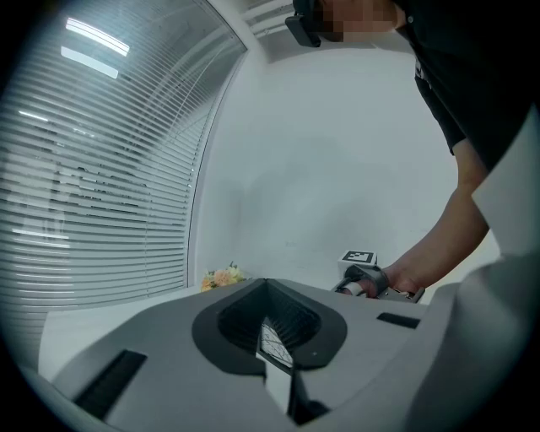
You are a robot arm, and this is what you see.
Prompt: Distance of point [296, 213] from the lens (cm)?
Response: 59.0 cm

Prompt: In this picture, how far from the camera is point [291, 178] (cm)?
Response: 61.9 cm

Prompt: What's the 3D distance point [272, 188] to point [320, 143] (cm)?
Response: 33.8 cm

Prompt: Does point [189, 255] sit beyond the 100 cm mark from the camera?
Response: no

